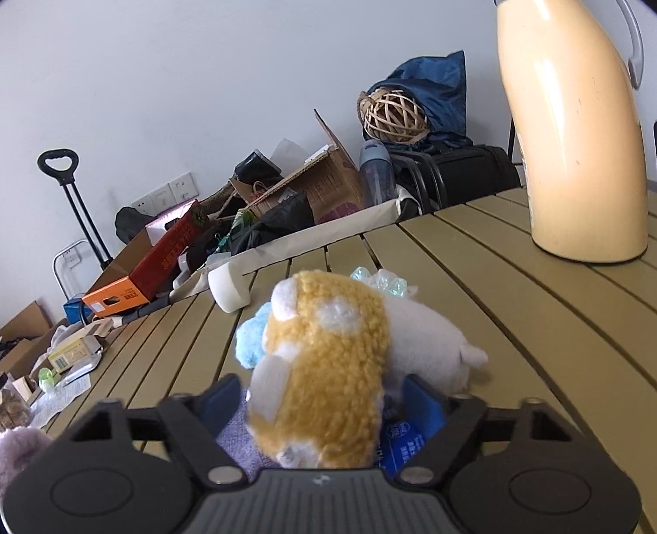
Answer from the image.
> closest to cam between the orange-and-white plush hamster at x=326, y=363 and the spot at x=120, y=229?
the orange-and-white plush hamster at x=326, y=363
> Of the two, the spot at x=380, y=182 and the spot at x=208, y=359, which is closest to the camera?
the spot at x=208, y=359
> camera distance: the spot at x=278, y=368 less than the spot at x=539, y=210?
yes
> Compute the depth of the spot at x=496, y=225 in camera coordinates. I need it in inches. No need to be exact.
15 inches
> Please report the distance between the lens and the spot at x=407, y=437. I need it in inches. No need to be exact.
5 inches
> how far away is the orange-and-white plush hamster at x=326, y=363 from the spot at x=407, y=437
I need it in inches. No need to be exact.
2 inches
